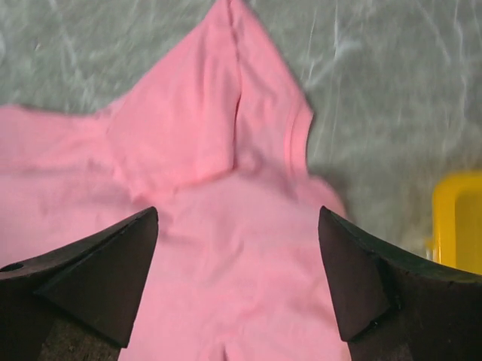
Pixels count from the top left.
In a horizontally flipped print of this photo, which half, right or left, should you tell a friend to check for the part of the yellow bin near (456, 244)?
left

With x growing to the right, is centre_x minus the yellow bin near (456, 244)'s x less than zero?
yes

